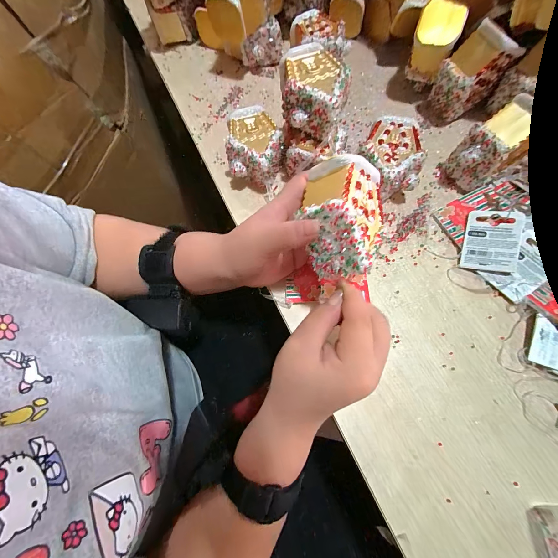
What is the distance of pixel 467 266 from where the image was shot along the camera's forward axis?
269 millimetres

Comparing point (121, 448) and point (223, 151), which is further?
point (223, 151)

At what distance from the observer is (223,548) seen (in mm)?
195

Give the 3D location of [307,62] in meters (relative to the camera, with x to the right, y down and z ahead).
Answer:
(0.028, -0.210, 0.260)

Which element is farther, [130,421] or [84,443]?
[130,421]

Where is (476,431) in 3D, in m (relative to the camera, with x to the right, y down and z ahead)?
(0.165, 0.127, 0.225)

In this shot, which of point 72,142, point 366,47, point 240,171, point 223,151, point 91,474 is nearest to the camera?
point 91,474

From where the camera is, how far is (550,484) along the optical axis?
20.9cm

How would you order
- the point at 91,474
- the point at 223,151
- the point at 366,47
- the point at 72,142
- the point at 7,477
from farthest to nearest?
the point at 72,142 → the point at 366,47 → the point at 223,151 → the point at 91,474 → the point at 7,477

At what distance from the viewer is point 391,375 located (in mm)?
242

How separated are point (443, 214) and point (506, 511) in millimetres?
261

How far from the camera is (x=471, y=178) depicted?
289 mm

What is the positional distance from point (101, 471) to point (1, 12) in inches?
21.85

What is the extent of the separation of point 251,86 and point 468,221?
0.335m

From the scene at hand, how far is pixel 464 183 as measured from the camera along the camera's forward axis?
29.5 centimetres

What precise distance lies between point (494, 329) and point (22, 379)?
36.3cm

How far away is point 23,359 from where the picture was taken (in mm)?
159

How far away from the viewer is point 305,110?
259mm

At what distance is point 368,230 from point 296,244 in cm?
5.3

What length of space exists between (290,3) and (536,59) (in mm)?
327

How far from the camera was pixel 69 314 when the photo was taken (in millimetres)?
203

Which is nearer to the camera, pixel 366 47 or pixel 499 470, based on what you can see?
pixel 499 470

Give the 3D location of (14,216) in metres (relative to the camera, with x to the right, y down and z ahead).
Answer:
(-0.197, -0.046, 0.200)
